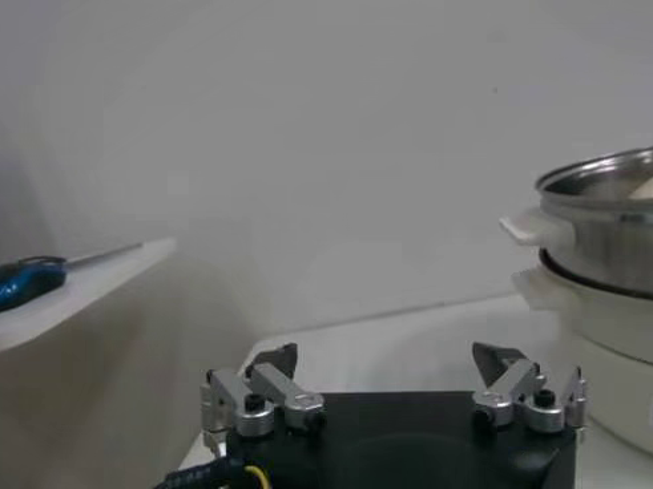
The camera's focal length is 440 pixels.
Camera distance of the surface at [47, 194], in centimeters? 76.5 centimeters.
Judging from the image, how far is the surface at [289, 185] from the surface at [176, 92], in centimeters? 22.2 centimeters.
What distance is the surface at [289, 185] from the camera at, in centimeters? 70.7 centimeters.
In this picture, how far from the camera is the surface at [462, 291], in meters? 0.715 meters.
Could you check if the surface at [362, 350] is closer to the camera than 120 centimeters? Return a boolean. True
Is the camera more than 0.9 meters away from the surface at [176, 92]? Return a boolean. False
